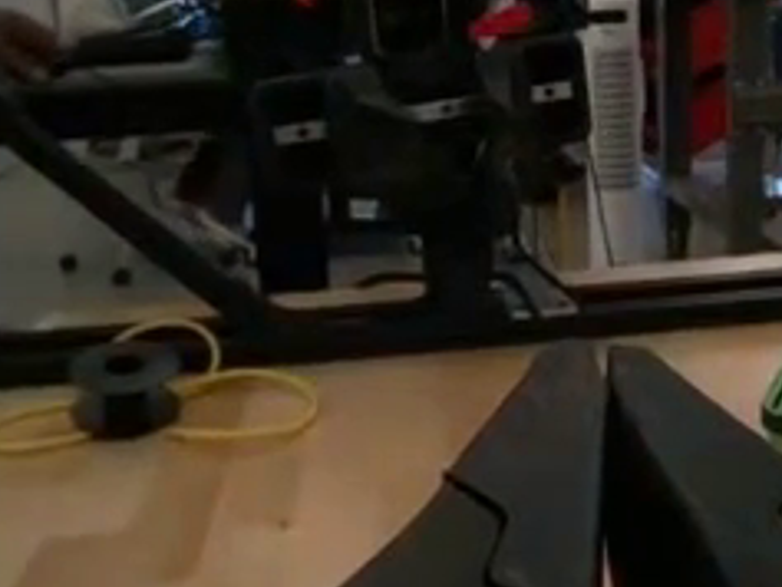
Is the small black spool at column 127, row 403's width under 4 inches? (Y/N)
Y
